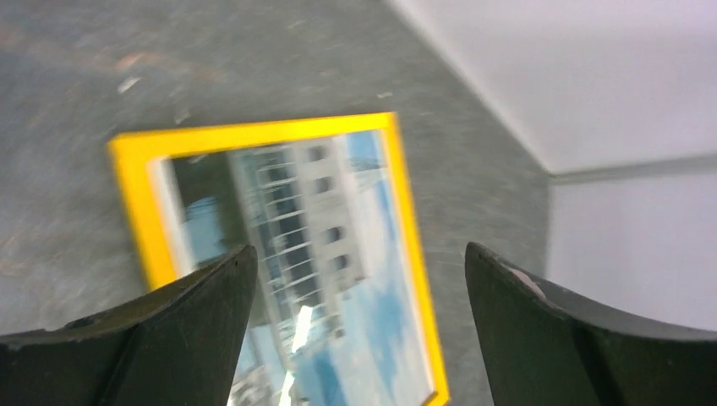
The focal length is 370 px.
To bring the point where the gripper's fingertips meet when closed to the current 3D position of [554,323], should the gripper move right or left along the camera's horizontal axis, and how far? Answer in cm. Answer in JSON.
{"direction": "right", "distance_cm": 4.3}

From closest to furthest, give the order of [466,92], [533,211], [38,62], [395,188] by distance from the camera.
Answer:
[38,62] < [395,188] < [466,92] < [533,211]

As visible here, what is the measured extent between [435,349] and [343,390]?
0.585 ft

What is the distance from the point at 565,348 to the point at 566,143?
0.91 m

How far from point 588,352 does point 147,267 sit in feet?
1.06

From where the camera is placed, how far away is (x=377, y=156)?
1.628 ft

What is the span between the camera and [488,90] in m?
0.73

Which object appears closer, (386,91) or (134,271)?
(134,271)

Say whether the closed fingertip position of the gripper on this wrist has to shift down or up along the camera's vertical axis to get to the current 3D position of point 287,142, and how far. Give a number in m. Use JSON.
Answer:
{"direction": "up", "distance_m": 0.086}

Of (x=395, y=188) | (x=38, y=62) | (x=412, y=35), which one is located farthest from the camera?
(x=412, y=35)

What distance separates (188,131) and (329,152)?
0.16 metres

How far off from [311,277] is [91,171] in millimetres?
226

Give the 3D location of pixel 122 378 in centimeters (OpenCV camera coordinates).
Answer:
(-4.3, 3.1, 6.5)

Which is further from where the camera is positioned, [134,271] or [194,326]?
[134,271]

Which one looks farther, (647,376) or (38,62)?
(38,62)

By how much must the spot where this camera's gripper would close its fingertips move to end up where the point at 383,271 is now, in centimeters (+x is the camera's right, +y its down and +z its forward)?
(2.7, 7.1, 33.9)

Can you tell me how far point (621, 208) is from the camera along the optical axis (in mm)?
865

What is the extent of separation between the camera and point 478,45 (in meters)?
0.64

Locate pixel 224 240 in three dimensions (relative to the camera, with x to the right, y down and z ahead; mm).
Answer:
(-132, 34, 344)

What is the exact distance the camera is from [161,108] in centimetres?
32.3

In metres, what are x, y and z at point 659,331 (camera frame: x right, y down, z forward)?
(0.050, 0.022, 0.062)

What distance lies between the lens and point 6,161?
253 mm

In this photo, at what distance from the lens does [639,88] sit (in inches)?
25.71

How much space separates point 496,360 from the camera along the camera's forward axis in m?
0.11

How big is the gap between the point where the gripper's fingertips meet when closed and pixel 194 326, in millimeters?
72

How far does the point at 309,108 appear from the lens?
1.428ft

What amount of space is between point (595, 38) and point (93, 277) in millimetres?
729
